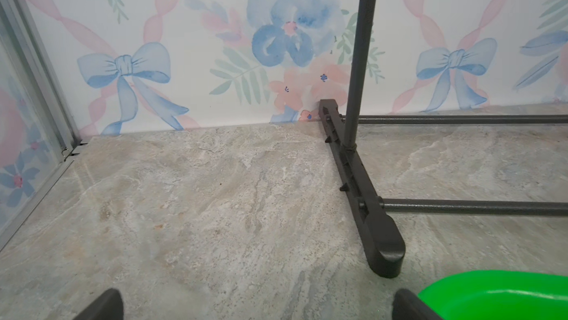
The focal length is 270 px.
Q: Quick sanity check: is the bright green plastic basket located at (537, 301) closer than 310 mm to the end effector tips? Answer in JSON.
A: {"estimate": true}
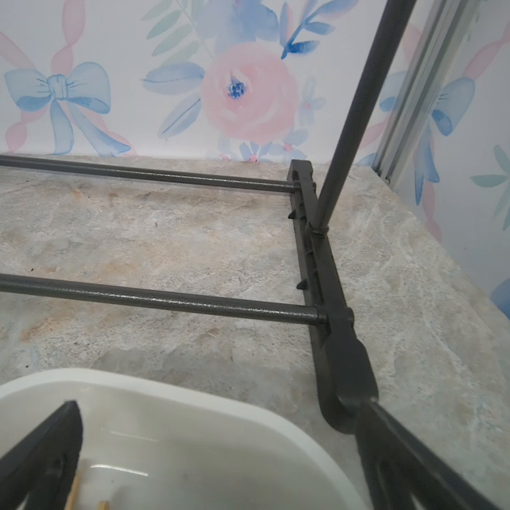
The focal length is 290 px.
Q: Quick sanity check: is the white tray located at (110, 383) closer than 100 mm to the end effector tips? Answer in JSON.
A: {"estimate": true}
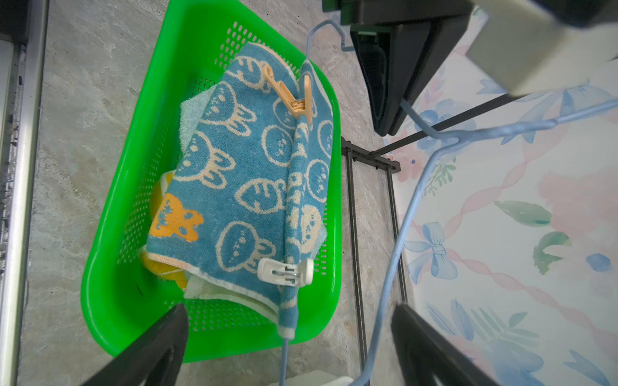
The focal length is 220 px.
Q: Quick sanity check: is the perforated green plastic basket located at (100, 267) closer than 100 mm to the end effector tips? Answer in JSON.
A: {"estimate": false}
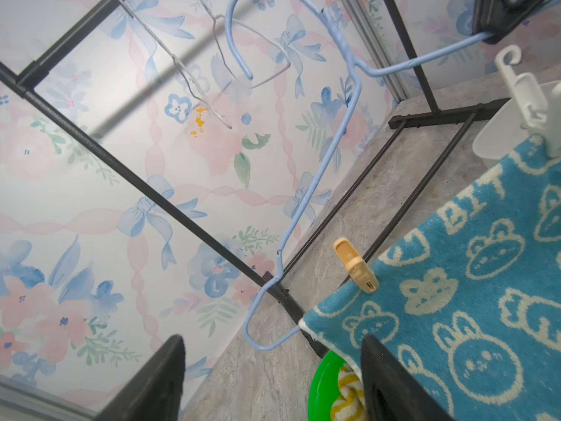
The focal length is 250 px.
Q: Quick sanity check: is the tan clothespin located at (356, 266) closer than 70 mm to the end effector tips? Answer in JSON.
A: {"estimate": false}
